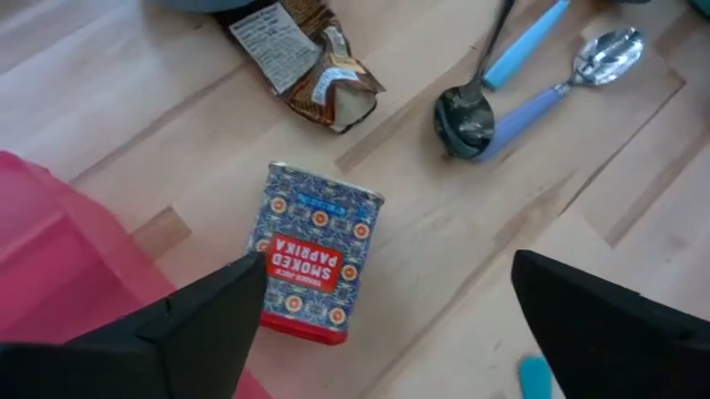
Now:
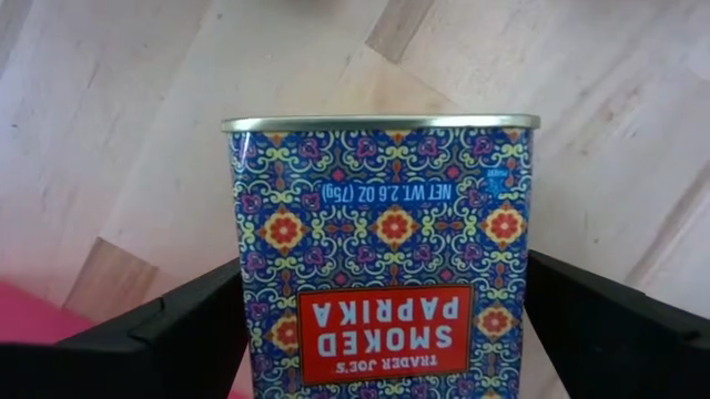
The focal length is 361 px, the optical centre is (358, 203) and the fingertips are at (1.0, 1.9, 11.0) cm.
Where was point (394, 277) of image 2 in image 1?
[314, 239]
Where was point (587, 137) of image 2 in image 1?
[424, 235]
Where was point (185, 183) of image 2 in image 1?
[227, 193]
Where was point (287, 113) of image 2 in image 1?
[296, 166]
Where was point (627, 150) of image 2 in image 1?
[442, 245]
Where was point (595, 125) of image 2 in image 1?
[428, 230]
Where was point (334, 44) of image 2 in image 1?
[320, 157]
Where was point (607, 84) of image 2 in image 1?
[436, 213]
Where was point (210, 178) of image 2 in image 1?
[240, 195]
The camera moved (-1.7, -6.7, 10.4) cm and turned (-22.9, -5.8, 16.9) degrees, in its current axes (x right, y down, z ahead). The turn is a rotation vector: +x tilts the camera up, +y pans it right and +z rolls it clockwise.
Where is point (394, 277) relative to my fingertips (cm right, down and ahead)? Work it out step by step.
Same point in image 1: (314, 239)
Lens distortion: small
Corrected for the turn = (314, 239) rotated by (22.9, 5.8, -16.9) degrees = (341, 100)
Parallax in y = 100 - 277 = -177 px
Pixels from centre = 100 - 203 = -103 px
Depth = (focal length * move down - pixels from centre * move ahead) / parallax = (361 * (-6.7) - (-103) * 10.4) / (-177) = (-2418.7 - (-1071.2)) / (-177) = -1347.5 / (-177) = 7.6 cm
Right of the camera = (x - centre x) * depth / focal length = (394 - 358) * 7.6 / 361 = 0.8 cm
Down from the camera = (y - centre y) * depth / focal length = (277 - 203) * 7.6 / 361 = 1.6 cm
Offset = (right, down, depth) - fingertips = (0.8, 1.6, 7.6) - (1.0, 1.9, 11.0) = (-0.2, -0.3, -3.4) cm
Is that point where the fingertips would close? maybe
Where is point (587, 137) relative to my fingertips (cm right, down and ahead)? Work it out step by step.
Same point in image 1: (424, 235)
Lens distortion: small
Corrected for the turn = (424, 235) rotated by (22.9, 5.8, -16.9) degrees = (452, 59)
Parallax in x = 452 - 587 = -135 px
Pixels from centre = 452 - 358 = 94 px
Depth = (focal length * move right - pixels from centre * move ahead) / parallax = (361 * (-1.7) - 94 * 10.4) / (-135) = (-613.7 - 977.6) / (-135) = -1591.3 / (-135) = 11.8 cm
Right of the camera = (x - centre x) * depth / focal length = (587 - 358) * 11.8 / 361 = 7.5 cm
Down from the camera = (y - centre y) * depth / focal length = (137 - 203) * 11.8 / 361 = -2.2 cm
Offset = (right, down, depth) - fingertips = (7.5, -2.2, 11.8) - (1.0, 1.9, 11.0) = (6.5, -4.1, 0.8) cm
Is that point where the fingertips would close? no
